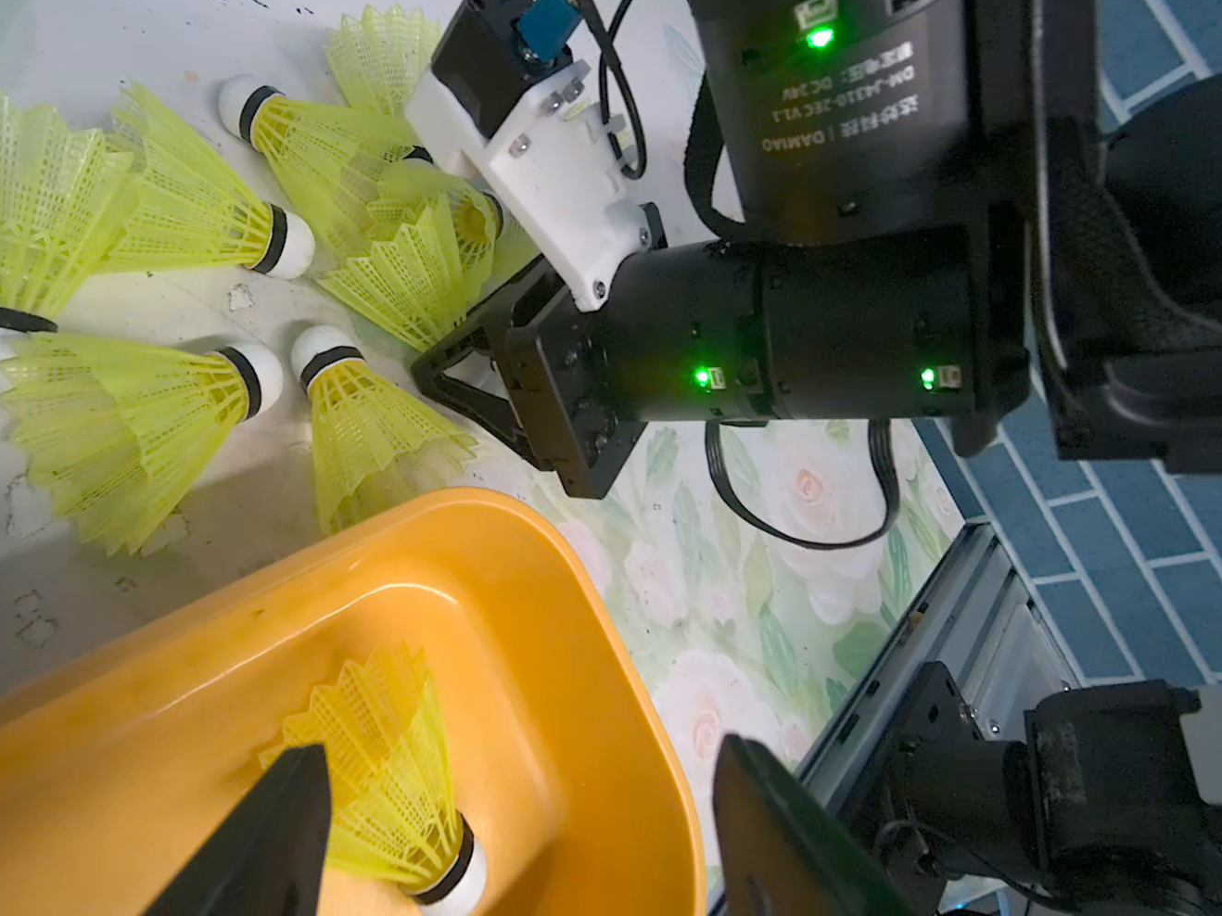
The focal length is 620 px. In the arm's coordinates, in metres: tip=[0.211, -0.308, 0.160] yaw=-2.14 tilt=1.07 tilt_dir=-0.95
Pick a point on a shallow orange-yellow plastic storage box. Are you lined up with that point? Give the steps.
Shallow orange-yellow plastic storage box: at (440, 524)
Spot straight below the gripper: (265, 752)
Gap right in the image: about 0.034 m
Gap up in the image: about 0.064 m
Image right, in the arm's axes = (cos(yaw), sin(yaw)) = (cos(-2.14), sin(-2.14)) = (-0.539, -0.842)
Image up, in the arm's axes = (-sin(yaw), cos(yaw)) = (0.842, -0.539)
Move = gap right * image right + gap up * image up = 0.034 * (-0.539, -0.842) + 0.064 * (0.842, -0.539) = (0.036, -0.063) m
Target = tip + move = (0.211, -0.308) + (0.036, -0.063) = (0.247, -0.371) m
Distance to move = sqrt(0.036^2 + (-0.063)^2) = 0.073 m
Lined up (within 0.02 m)? 0.073 >= 0.02, so no
